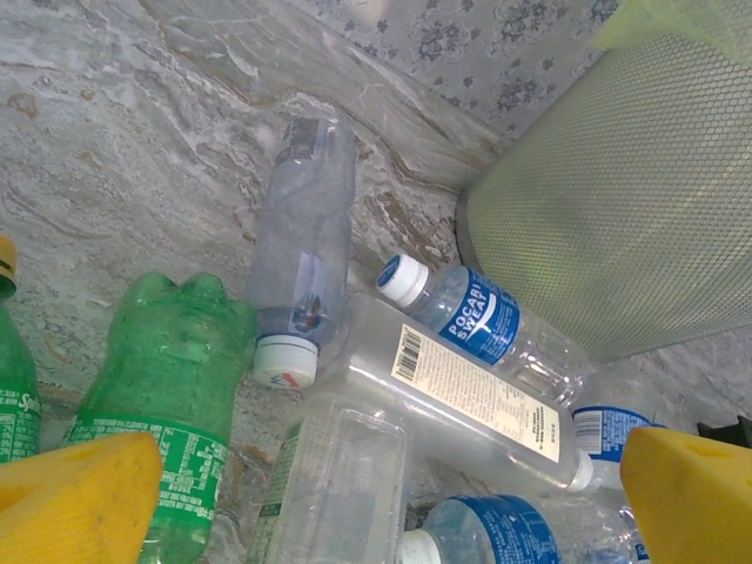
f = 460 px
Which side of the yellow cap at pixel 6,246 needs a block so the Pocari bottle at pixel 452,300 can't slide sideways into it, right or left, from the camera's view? right
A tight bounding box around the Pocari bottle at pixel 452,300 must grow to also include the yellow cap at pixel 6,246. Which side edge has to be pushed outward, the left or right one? left
